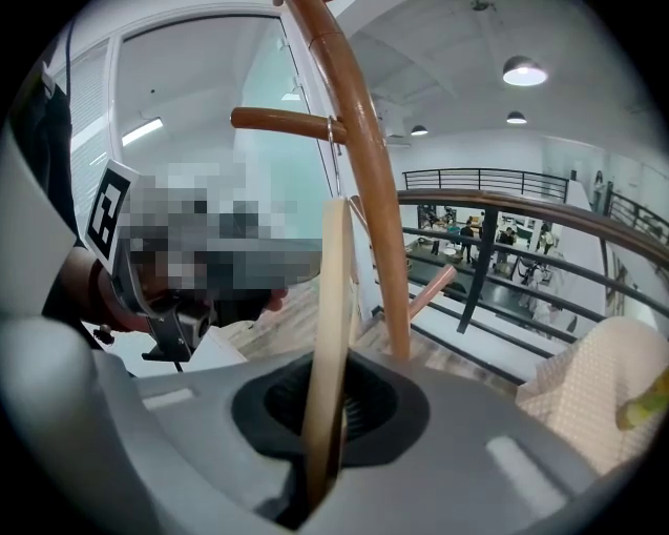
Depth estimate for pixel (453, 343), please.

93.3 cm

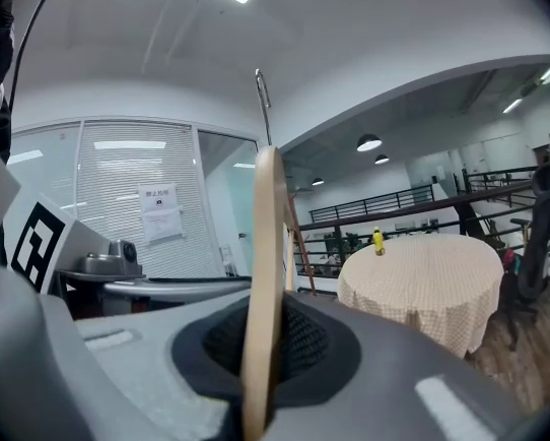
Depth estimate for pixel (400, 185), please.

577.3 cm

